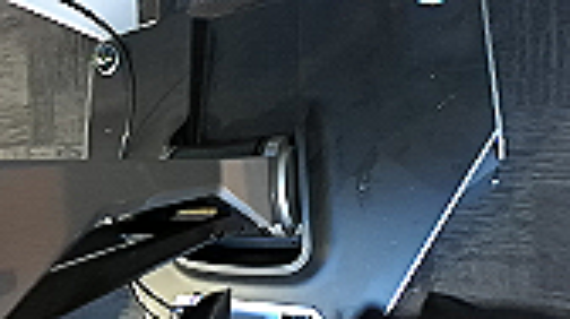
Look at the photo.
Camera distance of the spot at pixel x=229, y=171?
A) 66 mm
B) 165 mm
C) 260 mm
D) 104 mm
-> C) 260 mm
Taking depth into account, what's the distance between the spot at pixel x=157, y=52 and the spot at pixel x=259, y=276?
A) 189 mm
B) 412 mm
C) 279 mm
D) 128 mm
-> B) 412 mm
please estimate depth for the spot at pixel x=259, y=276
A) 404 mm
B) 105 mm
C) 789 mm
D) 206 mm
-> A) 404 mm
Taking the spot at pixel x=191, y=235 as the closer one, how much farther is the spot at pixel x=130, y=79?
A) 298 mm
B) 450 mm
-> A) 298 mm
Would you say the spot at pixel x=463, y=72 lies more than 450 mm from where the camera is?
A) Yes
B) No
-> B) No
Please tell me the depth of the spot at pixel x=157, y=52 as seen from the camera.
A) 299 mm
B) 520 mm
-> B) 520 mm
